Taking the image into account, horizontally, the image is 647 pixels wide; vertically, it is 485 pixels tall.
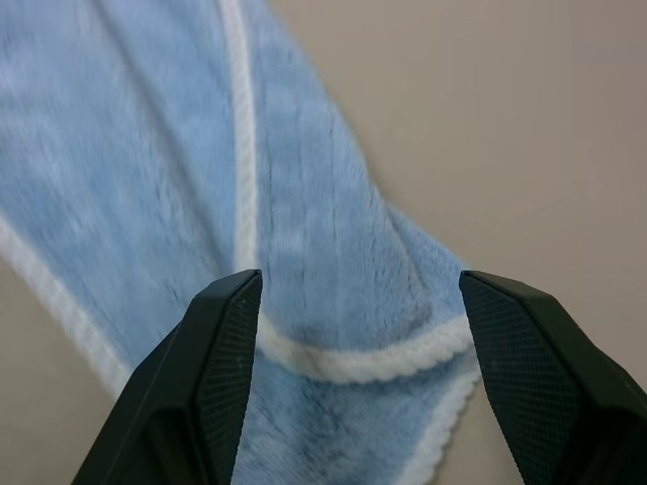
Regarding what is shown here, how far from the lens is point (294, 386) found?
0.382 ft

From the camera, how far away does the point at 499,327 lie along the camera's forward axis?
0.082 meters

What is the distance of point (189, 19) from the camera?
164mm

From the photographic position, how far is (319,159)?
146 mm

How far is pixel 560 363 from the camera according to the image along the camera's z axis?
0.063m

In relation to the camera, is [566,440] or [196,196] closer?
[566,440]

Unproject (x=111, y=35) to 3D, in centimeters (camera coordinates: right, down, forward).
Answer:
(-8.2, -8.2, 15.7)

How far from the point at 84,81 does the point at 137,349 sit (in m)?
0.103

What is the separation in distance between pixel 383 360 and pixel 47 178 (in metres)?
0.123

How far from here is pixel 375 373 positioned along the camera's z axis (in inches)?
4.67

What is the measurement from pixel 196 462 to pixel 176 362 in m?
0.016

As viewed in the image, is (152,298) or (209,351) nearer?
(209,351)

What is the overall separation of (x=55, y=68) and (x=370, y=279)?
140 millimetres

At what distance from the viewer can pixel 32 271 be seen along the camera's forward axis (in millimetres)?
118

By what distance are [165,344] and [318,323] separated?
62mm

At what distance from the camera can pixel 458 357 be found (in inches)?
4.85

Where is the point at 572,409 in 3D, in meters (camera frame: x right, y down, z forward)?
(0.039, 0.026, 0.061)

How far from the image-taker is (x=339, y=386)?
117 millimetres

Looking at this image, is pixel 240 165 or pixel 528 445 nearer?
pixel 528 445

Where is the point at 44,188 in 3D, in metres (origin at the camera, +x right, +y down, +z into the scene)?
(-0.089, -0.018, 0.128)

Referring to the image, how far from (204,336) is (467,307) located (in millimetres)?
64
